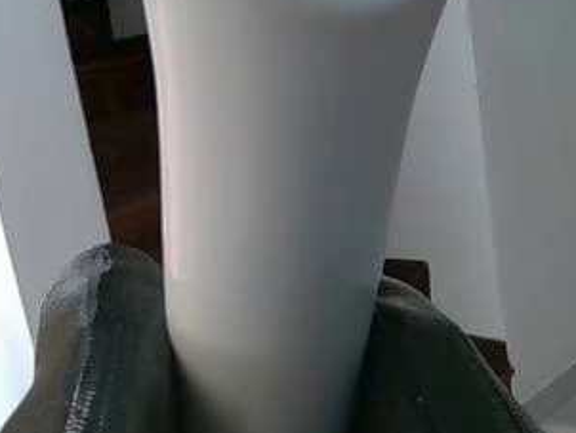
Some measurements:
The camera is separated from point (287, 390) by 0.07 m.
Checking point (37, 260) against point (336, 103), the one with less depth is point (336, 103).
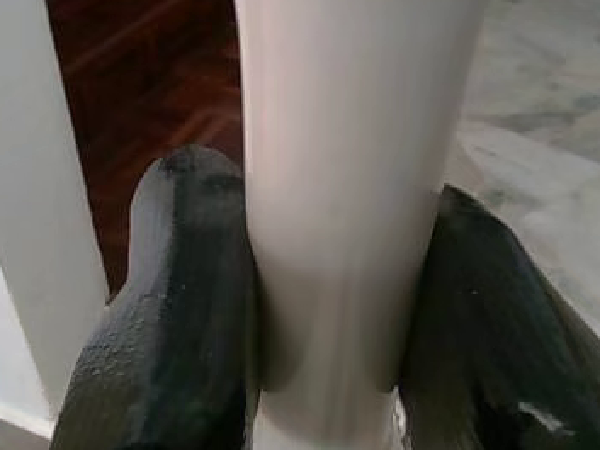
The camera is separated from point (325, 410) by 0.09 m.
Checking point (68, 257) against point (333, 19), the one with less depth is point (333, 19).
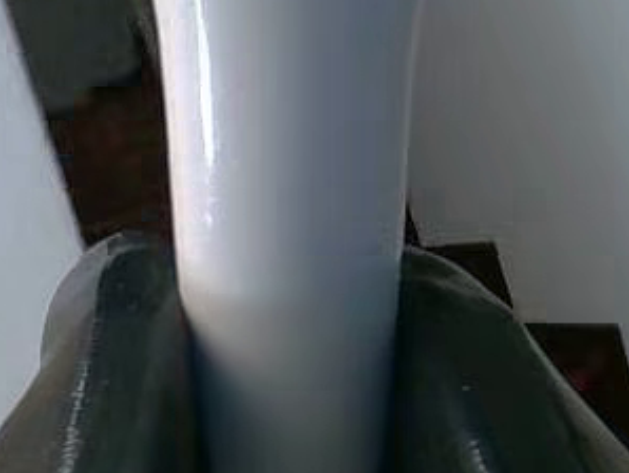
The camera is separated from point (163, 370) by 0.07 m.
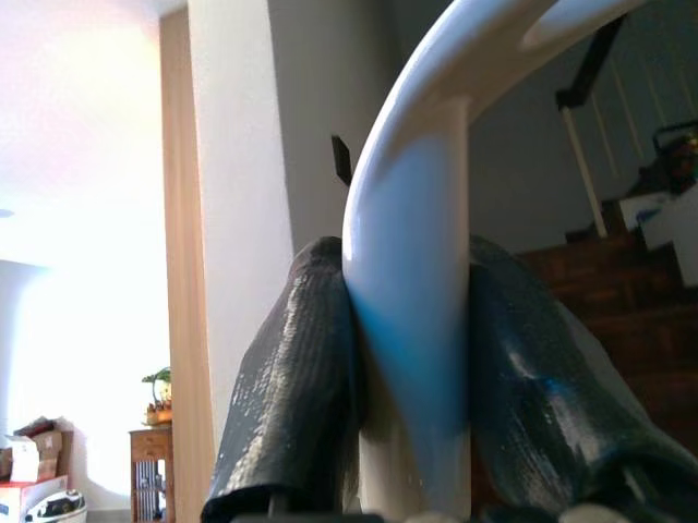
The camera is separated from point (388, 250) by 0.07 m.
